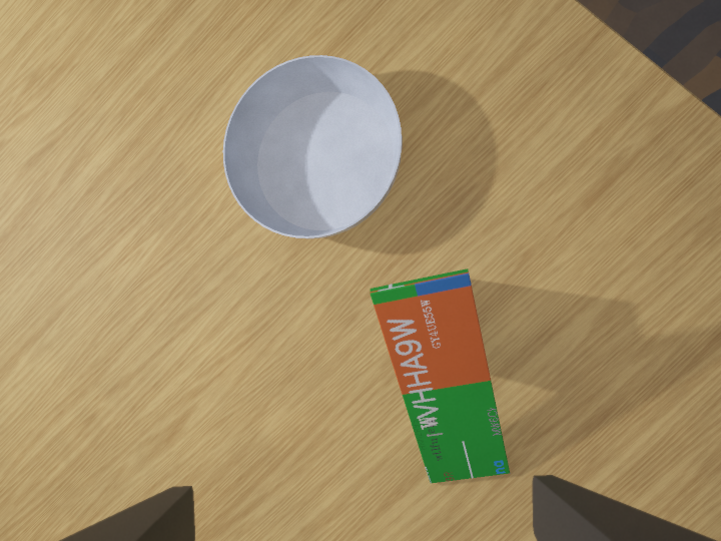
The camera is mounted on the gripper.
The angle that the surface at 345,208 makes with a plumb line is 90°.
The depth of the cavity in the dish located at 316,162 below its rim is 3.2 centimeters.
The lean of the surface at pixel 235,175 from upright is 10°.
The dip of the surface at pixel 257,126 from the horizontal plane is 69°.
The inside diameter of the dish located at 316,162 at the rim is 11.0 centimeters.
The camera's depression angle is 77°.
